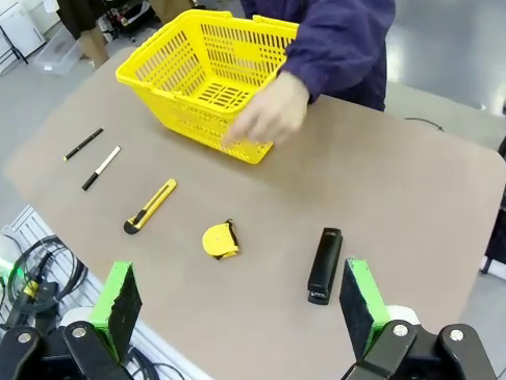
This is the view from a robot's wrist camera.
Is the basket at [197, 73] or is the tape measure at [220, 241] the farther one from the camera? The basket is the more distant one.
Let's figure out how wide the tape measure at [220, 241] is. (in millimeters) I'd estimate 58 mm.
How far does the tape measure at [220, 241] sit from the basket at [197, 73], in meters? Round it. Roughly 0.46 m.
